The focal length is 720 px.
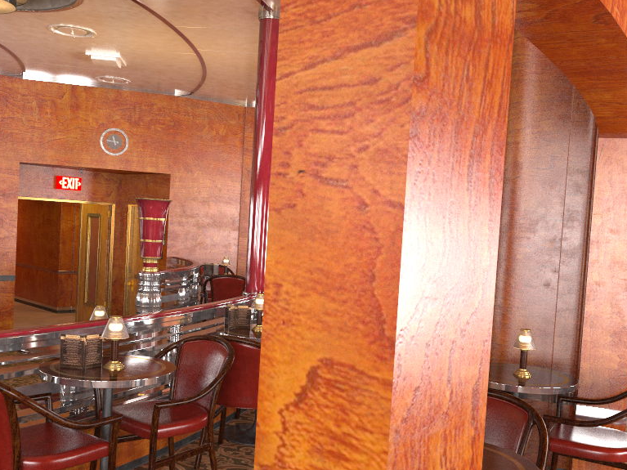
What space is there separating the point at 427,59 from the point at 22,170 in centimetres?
1022

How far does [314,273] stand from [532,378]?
2.99 meters

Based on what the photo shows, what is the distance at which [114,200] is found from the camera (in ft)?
37.2

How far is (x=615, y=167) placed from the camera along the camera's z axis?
4.03m

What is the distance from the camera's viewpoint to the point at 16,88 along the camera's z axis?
9798mm

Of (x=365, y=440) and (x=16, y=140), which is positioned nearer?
(x=365, y=440)

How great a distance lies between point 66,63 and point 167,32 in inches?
94.7

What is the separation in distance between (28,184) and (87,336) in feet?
25.1

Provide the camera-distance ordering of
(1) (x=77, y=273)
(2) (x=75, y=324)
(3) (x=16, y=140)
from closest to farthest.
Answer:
(2) (x=75, y=324)
(3) (x=16, y=140)
(1) (x=77, y=273)

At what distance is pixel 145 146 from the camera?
33.9 feet

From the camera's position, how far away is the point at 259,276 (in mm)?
6133

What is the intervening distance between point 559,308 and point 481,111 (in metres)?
3.51

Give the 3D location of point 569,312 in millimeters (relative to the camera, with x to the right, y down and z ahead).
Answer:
(1578, 479, 4417)

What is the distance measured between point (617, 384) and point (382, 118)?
350cm

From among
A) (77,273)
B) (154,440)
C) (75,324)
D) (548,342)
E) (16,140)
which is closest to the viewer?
(154,440)

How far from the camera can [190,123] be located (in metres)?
10.6

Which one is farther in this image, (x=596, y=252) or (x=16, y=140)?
(x=16, y=140)

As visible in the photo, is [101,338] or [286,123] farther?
[101,338]

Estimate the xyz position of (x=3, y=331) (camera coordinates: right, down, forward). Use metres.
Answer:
(-1.47, 0.46, 3.47)

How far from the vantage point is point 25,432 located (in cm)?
329

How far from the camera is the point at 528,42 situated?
453 centimetres

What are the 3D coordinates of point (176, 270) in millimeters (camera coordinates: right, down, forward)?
(-1513, 401, 8069)

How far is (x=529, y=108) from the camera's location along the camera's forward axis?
452cm
